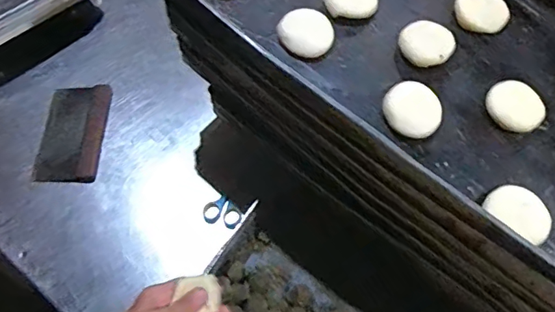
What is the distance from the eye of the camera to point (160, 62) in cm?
98.2

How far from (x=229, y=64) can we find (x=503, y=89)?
14.29 inches

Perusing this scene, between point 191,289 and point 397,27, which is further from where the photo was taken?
point 397,27

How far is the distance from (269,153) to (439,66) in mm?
278

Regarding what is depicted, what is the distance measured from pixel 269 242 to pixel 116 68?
0.471 m

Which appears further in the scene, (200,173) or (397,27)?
(200,173)

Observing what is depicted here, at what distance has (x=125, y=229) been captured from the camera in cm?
80.6

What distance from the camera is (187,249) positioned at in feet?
2.604

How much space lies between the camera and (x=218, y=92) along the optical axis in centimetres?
75.0

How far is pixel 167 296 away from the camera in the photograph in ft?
1.914

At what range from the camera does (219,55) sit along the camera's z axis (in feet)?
2.313

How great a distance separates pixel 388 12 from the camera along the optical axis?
0.670 m

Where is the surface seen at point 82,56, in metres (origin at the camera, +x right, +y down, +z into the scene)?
(-0.388, -0.198, 0.994)

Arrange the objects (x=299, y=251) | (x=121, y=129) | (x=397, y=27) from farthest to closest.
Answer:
(x=121, y=129), (x=299, y=251), (x=397, y=27)

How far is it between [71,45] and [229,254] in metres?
0.563

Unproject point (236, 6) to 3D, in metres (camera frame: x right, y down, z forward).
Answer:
(-0.056, -0.203, 0.678)

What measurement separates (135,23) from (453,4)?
64.1 centimetres

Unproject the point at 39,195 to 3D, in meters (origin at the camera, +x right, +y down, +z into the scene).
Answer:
(-0.404, 0.067, 0.846)

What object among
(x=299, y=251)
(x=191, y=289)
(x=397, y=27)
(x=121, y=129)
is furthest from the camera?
(x=121, y=129)

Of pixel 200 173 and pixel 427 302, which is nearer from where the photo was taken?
pixel 427 302

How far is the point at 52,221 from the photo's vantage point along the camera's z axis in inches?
32.52

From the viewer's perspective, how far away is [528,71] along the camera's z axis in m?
0.644

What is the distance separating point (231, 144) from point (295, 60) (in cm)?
25.4
